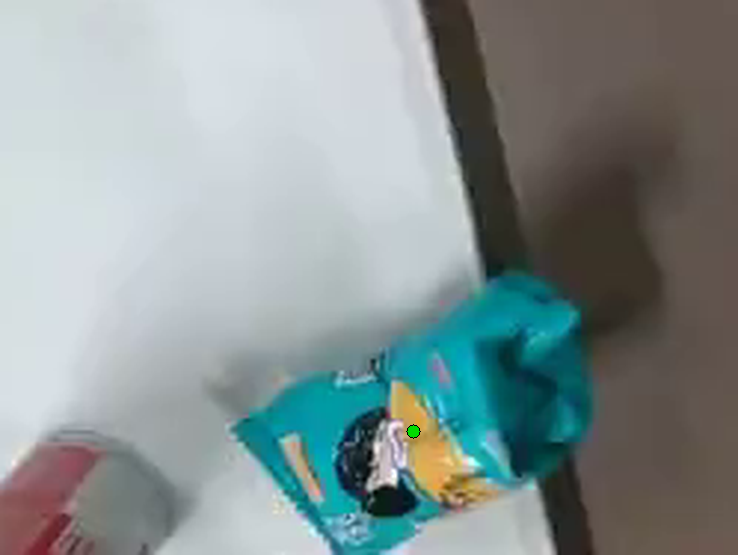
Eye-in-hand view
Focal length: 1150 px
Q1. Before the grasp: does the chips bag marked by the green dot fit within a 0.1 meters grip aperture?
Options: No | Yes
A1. Yes

